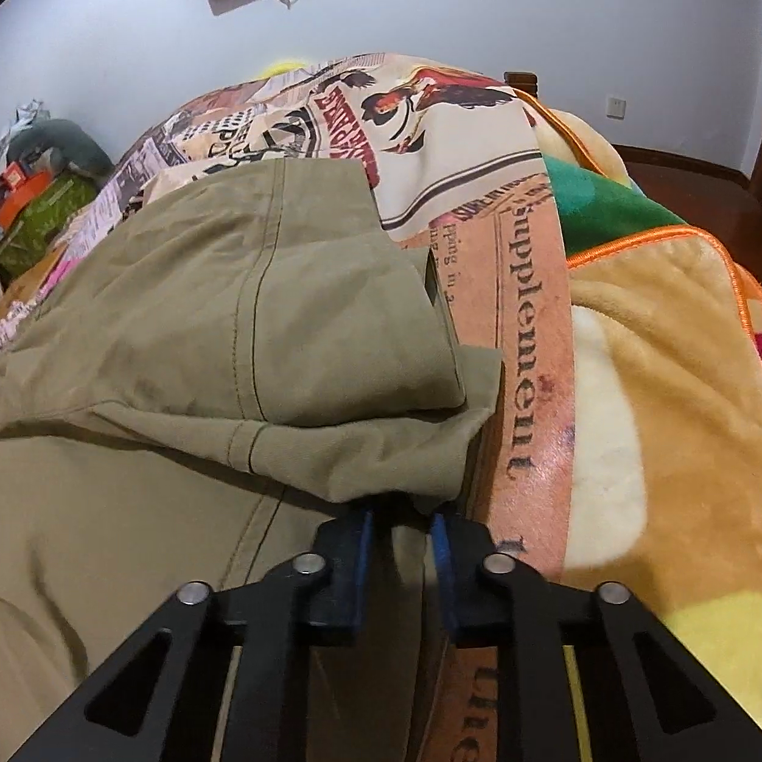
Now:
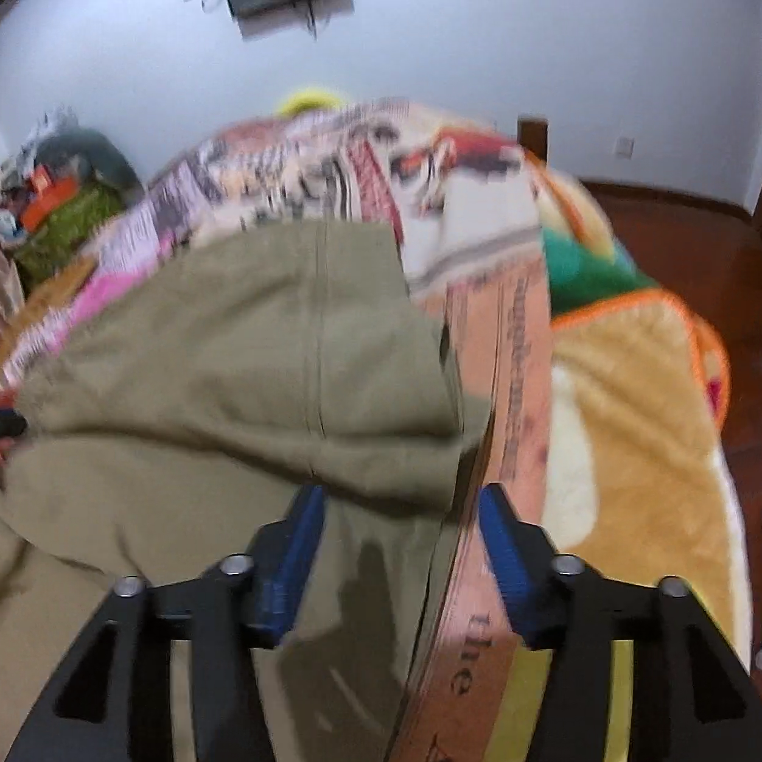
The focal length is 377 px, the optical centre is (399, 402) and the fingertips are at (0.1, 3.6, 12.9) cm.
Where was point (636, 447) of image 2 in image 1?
[691, 416]
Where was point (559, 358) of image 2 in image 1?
[581, 300]
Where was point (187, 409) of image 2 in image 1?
[100, 394]
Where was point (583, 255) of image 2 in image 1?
[596, 180]
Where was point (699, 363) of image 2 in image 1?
[744, 310]
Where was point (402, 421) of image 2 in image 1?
[374, 391]
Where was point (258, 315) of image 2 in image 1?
[196, 266]
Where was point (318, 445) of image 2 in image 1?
[256, 434]
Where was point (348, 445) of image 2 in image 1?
[299, 433]
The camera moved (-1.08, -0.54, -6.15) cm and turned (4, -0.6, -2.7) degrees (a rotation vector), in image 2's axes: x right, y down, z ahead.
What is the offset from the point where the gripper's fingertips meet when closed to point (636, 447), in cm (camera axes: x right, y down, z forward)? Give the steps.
Match in image 1: (691, 416)
Lens distortion: too large to triangulate
Depth by eye ≈ 18.8 cm
Right of the camera ≈ 14.0 cm
Down from the camera ≈ 2.6 cm
Offset = (right, down, depth) - fingertips = (14.0, 2.6, 18.8) - (0.1, 3.6, 12.9) = (13.9, -1.0, 5.9) cm
Would the fingertips close on that exact spot? no
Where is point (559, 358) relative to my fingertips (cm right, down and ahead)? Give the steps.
Match in image 1: (581, 300)
Lens distortion: too large to triangulate
Depth by eye ≈ 22.3 cm
Right of the camera ≈ 10.2 cm
Down from the camera ≈ -2.8 cm
Offset = (right, down, depth) - fingertips = (10.2, -2.8, 22.3) - (0.1, 3.6, 12.9) = (10.1, -6.4, 9.4) cm
Would the fingertips close on that exact spot? no
